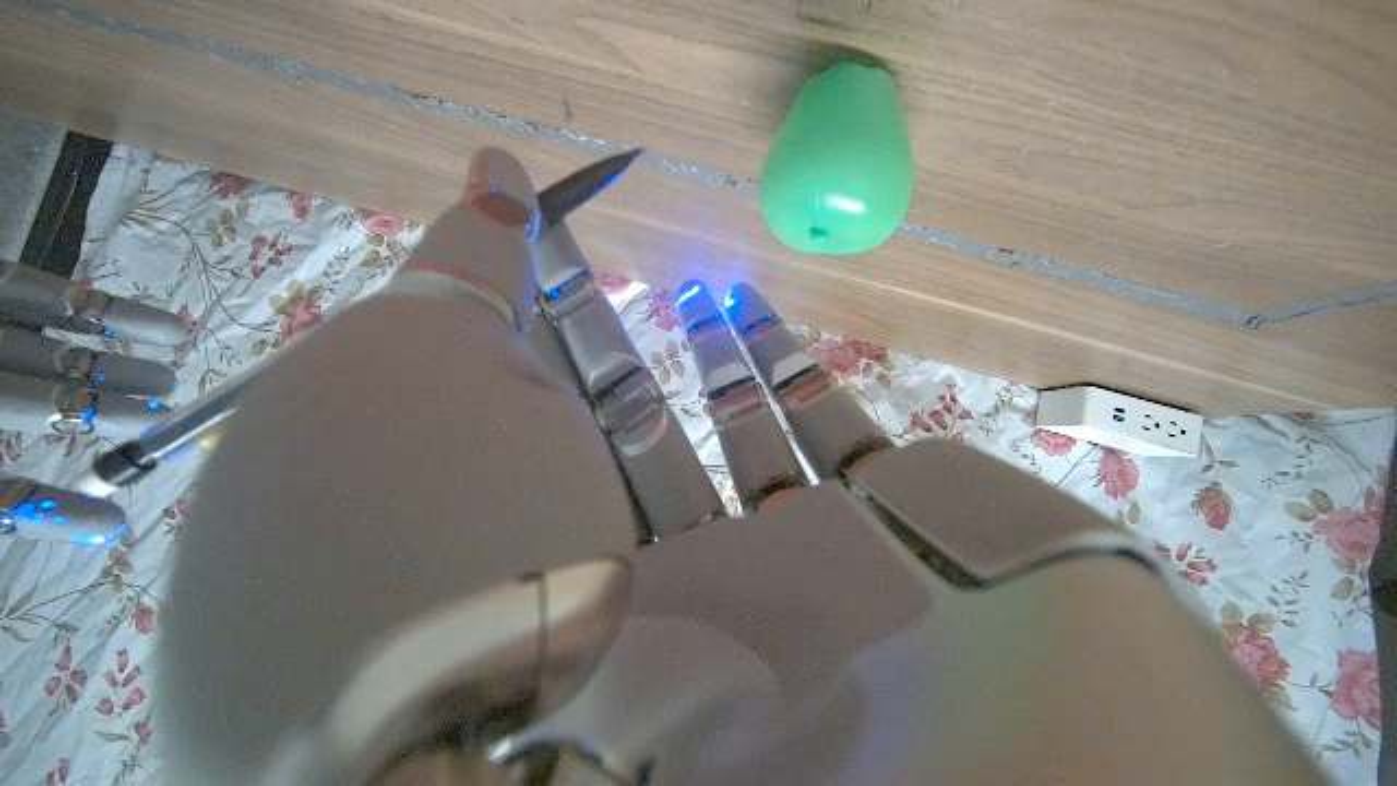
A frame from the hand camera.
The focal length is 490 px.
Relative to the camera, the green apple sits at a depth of 21 cm.
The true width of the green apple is 6 cm.
